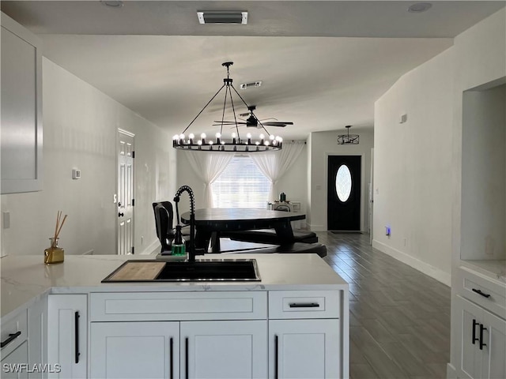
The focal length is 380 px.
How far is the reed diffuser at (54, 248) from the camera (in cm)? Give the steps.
Edge pixels: (58, 211), (54, 264)
Actual size ≈ 30.5 cm
Size in the image = sqrt((58 - 54)^2 + (264 - 211)^2) = 53 px
Depth = focal length * actual size / size in the image = 380 * 30.5 / 53 = 218.7 cm
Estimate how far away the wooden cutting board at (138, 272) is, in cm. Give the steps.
Edge pixels: (103, 280), (165, 262)
Actual size ≈ 33.7 cm
Size in the image = sqrt((165 - 103)^2 + (280 - 262)^2) = 65 px
Depth = focal length * actual size / size in the image = 380 * 33.7 / 65 = 197.0 cm
